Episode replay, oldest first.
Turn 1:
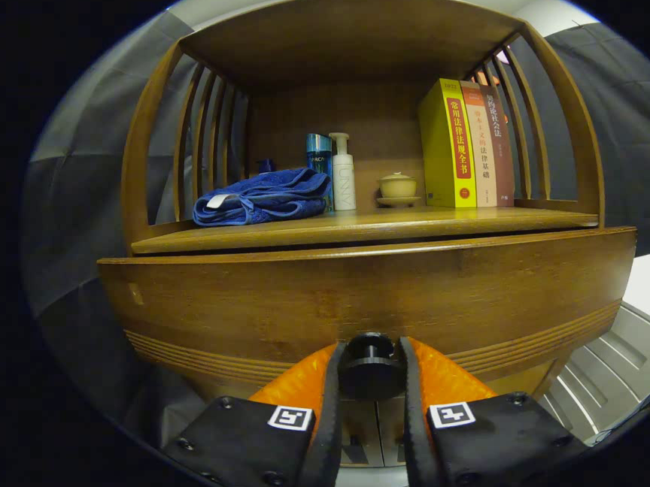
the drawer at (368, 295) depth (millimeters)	162
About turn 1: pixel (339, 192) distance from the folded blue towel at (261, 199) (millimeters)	237
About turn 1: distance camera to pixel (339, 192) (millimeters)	503
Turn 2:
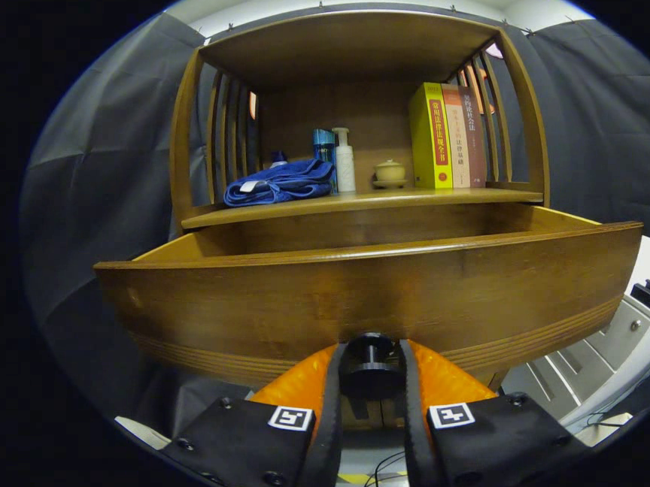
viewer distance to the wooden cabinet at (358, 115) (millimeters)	588
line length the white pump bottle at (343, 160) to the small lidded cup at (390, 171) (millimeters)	124
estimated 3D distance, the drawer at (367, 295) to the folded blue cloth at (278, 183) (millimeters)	315
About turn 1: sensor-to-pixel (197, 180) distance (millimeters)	375
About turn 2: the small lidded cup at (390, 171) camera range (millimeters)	543
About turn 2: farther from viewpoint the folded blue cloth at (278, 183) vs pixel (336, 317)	folded blue cloth at (278, 183)
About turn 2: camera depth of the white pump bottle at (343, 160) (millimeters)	584
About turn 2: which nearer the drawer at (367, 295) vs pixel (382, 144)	drawer at (367, 295)
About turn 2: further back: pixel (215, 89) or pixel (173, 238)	pixel (173, 238)
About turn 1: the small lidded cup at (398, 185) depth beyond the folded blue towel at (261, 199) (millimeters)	145
